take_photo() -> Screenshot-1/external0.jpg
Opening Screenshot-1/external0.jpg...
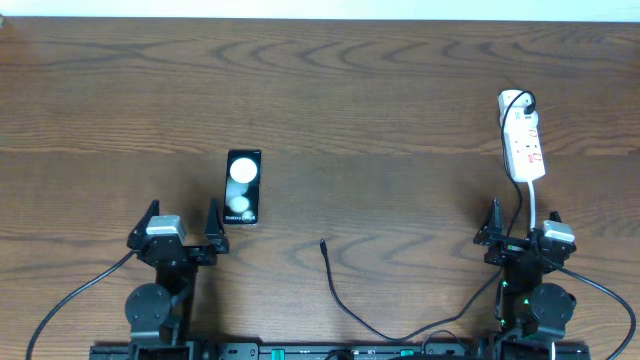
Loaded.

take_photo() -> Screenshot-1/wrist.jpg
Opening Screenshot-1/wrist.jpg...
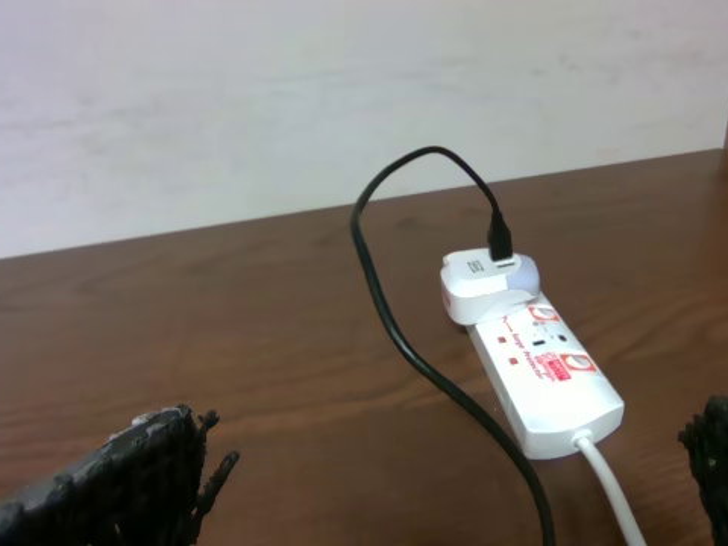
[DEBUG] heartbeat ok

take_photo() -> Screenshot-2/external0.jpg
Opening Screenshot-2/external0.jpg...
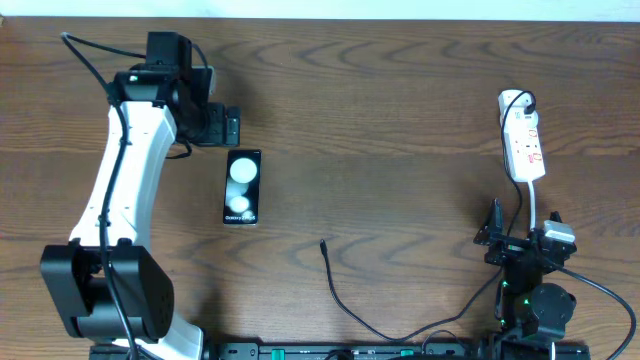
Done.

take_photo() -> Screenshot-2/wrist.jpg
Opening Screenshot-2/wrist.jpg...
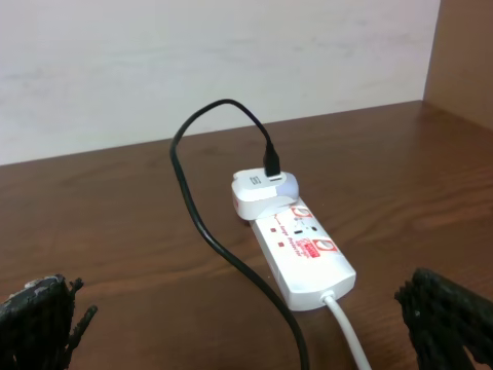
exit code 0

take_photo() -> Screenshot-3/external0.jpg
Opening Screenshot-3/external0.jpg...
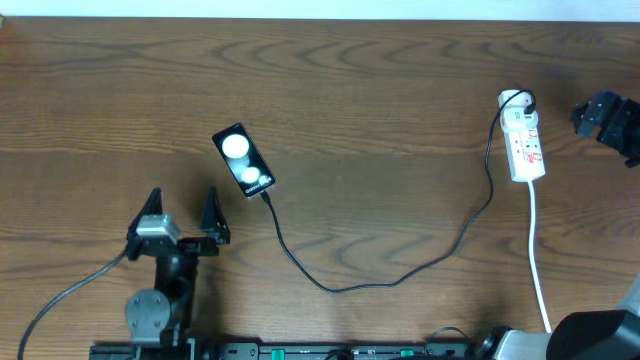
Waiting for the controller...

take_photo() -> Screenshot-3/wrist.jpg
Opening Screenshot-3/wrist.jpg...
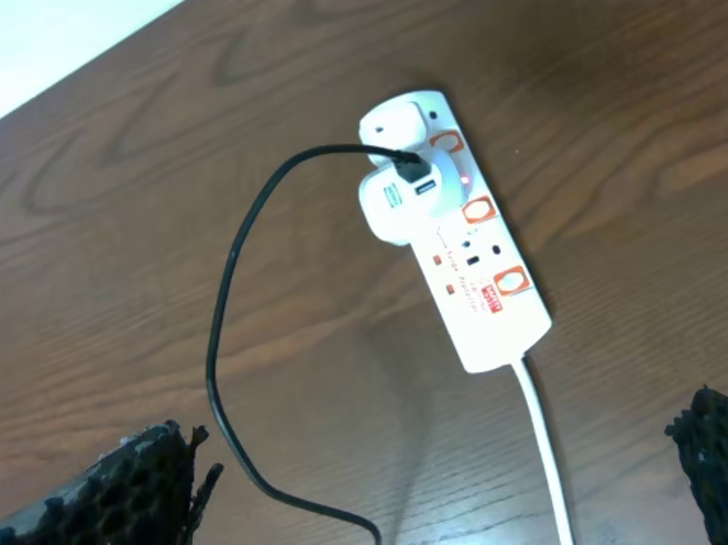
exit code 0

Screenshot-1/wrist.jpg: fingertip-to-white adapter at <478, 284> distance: 0.249 m
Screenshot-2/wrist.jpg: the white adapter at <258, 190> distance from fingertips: 0.249 m
